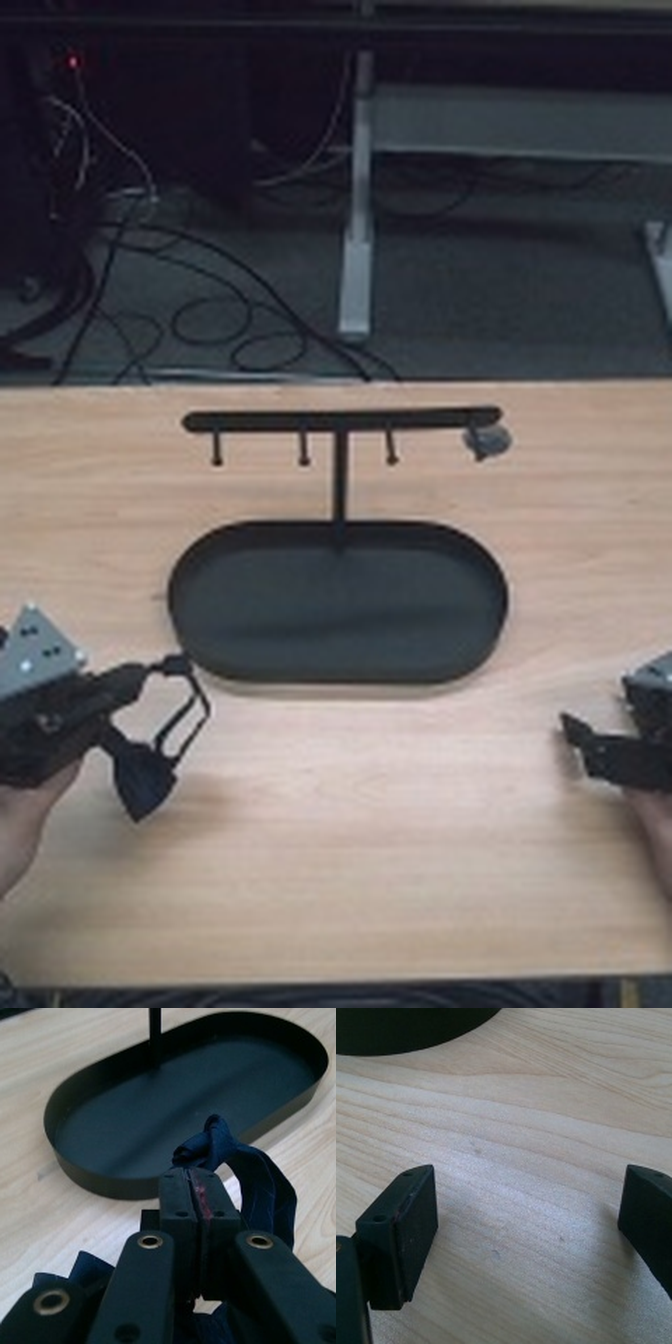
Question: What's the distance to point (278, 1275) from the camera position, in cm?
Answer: About 6.1 cm

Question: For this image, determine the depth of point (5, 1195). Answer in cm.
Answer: About 23.8 cm

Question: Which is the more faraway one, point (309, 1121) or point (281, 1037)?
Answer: Point (281, 1037)

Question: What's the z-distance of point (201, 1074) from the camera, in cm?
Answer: About 33.1 cm

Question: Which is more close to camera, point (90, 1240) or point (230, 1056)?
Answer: Point (90, 1240)

